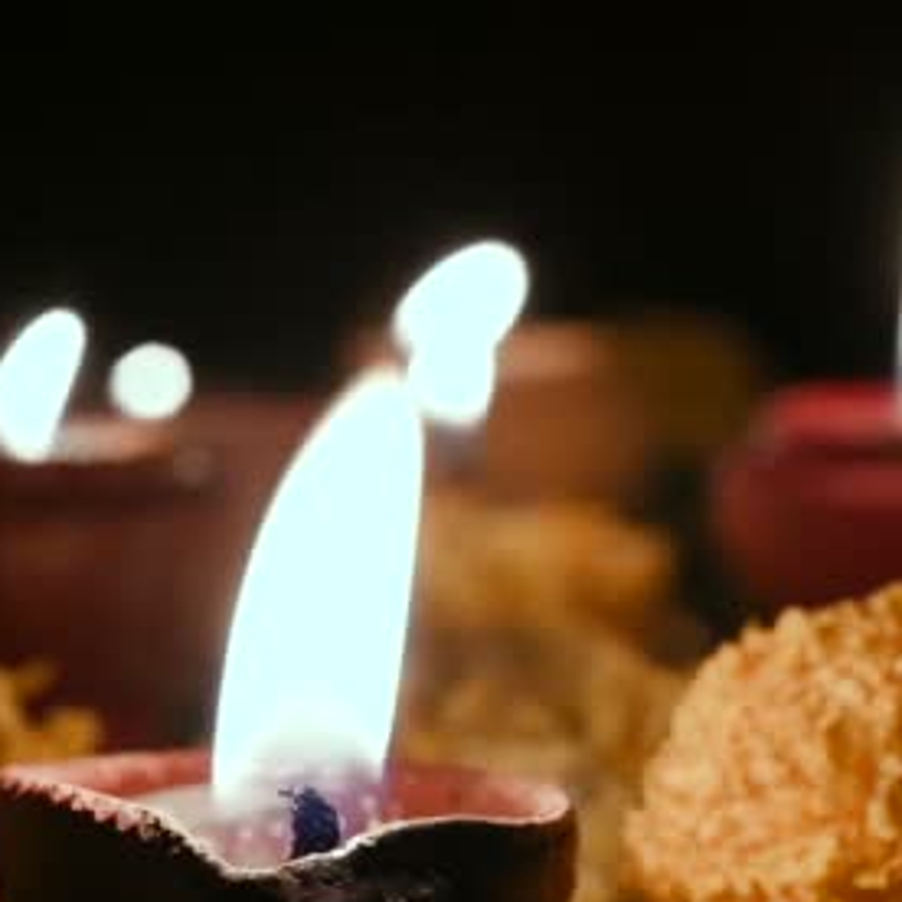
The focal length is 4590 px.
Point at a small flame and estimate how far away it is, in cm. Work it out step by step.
Pixel: (325, 602)
Endpoints: (272, 799), (387, 370)
Apparent span = sqrt((387 - 272)^2 + (799 - 370)^2) = 444 px
Physical span ≈ 4.6 cm
Depth = focal length * physical span / apparent span = 4590 * 4.6 / 444 = 47.6 cm
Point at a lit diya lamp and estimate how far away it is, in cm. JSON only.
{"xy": [289, 831], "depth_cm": 46.9}
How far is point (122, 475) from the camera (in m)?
0.600
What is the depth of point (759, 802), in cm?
48.1
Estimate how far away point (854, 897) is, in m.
0.472
